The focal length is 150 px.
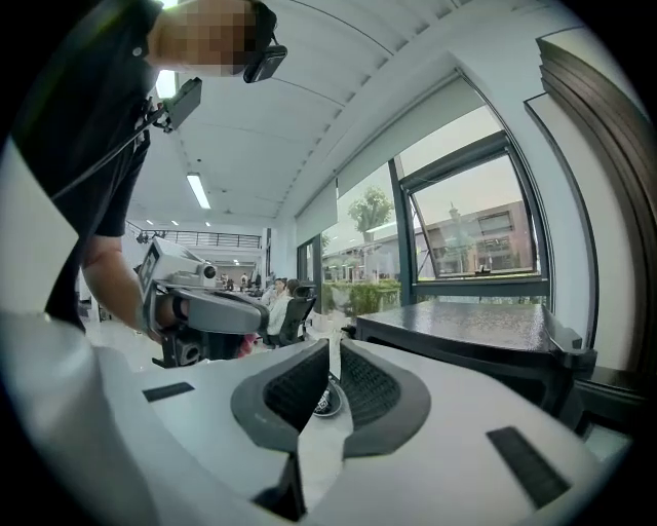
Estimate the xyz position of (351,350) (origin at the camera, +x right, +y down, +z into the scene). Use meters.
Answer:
(0.014, 0.060, 0.098)

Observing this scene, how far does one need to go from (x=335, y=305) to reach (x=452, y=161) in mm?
2030

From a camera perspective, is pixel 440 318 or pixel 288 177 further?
pixel 288 177

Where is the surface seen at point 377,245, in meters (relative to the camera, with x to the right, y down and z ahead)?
(0.454, -0.177, 1.501)

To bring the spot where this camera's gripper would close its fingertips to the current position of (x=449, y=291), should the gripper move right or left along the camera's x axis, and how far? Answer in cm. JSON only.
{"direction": "right", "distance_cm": 75.6}

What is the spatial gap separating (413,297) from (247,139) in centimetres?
250.8

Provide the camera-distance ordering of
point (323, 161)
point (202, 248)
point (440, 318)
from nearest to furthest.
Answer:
point (440, 318), point (323, 161), point (202, 248)

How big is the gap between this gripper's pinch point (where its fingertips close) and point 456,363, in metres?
0.191

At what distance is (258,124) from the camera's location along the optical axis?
134.0cm

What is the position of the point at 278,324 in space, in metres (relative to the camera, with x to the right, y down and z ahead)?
(-0.622, 0.721, 1.705)

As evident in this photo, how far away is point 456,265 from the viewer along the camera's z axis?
89.2 cm

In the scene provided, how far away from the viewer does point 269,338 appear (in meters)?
1.704

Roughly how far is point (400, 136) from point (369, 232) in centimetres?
95.6

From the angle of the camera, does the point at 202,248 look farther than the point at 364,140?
Yes

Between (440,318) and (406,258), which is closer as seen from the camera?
(440,318)

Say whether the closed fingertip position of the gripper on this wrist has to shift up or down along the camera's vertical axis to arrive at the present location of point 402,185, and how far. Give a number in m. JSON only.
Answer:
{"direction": "up", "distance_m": 0.676}

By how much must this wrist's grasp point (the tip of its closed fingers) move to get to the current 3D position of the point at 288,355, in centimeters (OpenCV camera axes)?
(-1.9, 0.3, -2.2)

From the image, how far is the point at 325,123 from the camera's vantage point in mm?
1442

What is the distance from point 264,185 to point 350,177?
5.851 ft

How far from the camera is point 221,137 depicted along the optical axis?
1.369 meters

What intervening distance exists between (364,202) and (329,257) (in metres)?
0.980

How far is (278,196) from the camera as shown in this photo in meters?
3.012

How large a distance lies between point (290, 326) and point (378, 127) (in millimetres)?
2332

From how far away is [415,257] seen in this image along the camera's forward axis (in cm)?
107.0

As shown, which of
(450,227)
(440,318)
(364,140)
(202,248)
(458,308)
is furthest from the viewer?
(202,248)

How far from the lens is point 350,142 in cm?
142.8

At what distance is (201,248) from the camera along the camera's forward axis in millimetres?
4086
